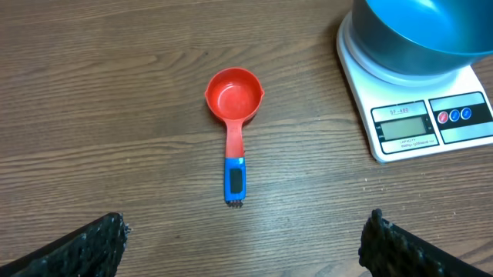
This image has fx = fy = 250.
1. Approach-axis distance from fingertips to the red button at 442,118, please. Give it in millimetres. Leave out the unit.
201
2. Approach-axis distance from fingertips to the scoop at 235,91, please. Give it in millimetres. Leave out the unit.
232
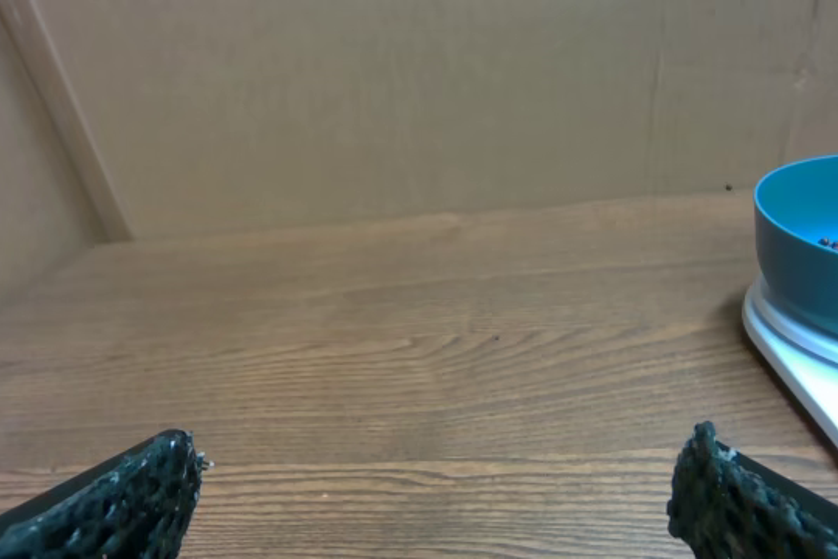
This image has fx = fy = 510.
3. Approach-axis distance from fingertips to the blue bowl at 837,196, please. Give it in millimetres. Leave out the unit.
280
